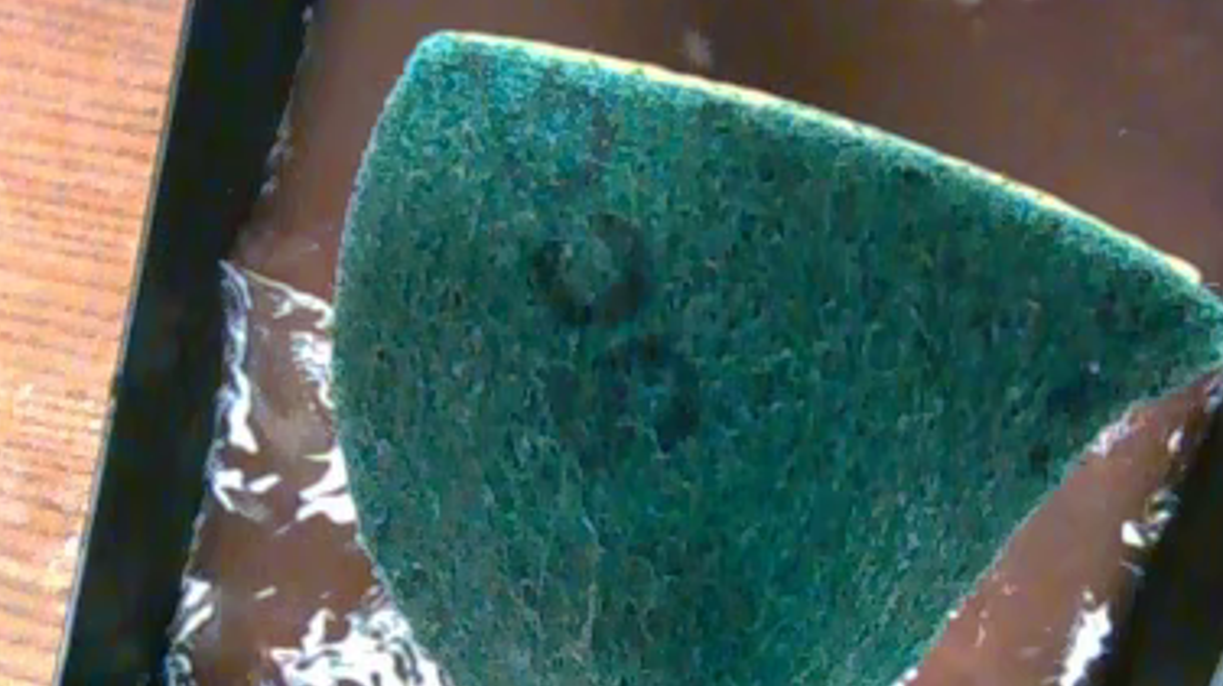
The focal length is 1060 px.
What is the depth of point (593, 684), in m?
0.086
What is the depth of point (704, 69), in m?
0.188
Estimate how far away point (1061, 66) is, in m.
0.186
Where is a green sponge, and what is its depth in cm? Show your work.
Location: (723, 424)
Edge pixels: (406, 66), (952, 606)
Size in pixels = √((952 − 406)² + (606 − 66)²) = 768 px
True size ≈ 6.2 cm
Depth = focal length × true size ÷ size in pixels = 1060 × 6.2 ÷ 768 = 8.6 cm
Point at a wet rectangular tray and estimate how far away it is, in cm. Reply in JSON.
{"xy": [167, 385], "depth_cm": 18.3}
